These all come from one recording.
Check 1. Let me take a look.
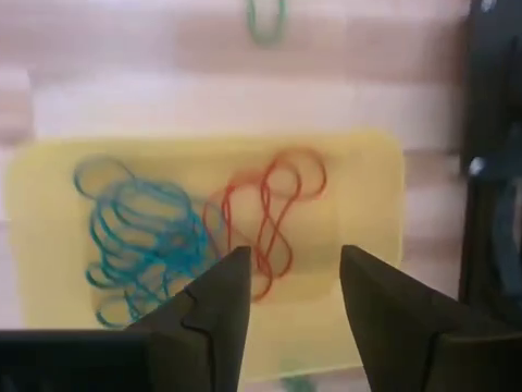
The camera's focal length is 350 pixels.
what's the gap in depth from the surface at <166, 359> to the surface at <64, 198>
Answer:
Approximately 17.6 centimeters.
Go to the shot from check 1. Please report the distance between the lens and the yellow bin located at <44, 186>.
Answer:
Approximately 21.2 centimeters.
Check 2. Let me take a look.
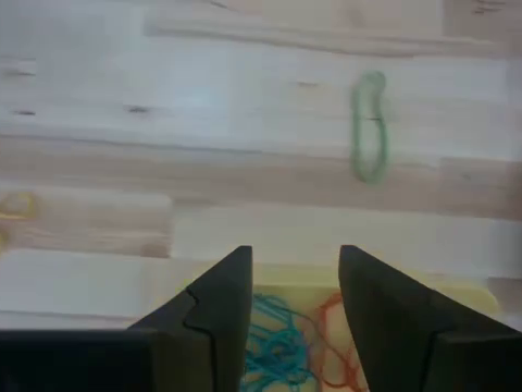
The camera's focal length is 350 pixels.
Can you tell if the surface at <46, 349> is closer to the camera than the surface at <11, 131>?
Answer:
Yes.
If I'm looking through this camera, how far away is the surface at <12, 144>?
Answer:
Approximately 24.4 centimeters.
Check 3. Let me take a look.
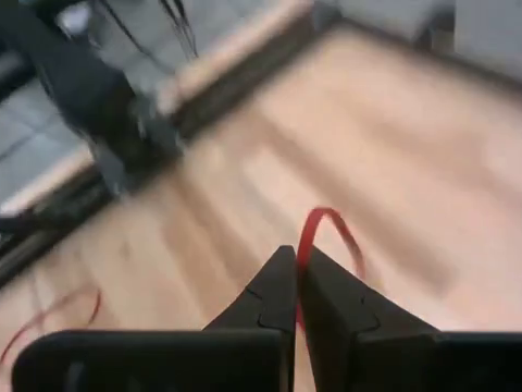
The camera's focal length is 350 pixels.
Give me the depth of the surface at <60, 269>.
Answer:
Approximately 47.3 centimeters.
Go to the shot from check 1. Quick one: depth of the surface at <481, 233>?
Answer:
Approximately 25.3 centimeters.
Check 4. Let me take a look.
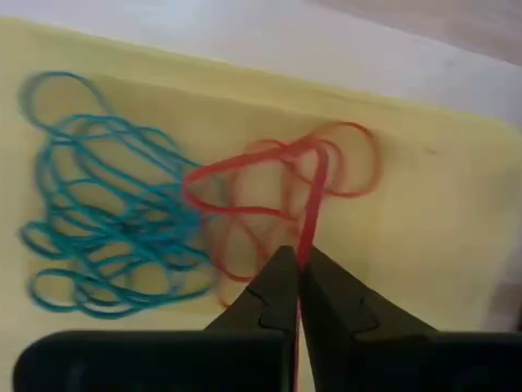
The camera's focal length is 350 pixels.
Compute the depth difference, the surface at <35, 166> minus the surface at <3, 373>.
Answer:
Approximately -2.5 centimeters.
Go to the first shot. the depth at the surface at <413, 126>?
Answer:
Approximately 25.2 centimeters.
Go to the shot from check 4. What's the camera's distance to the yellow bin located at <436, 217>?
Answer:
Approximately 18.5 centimeters.
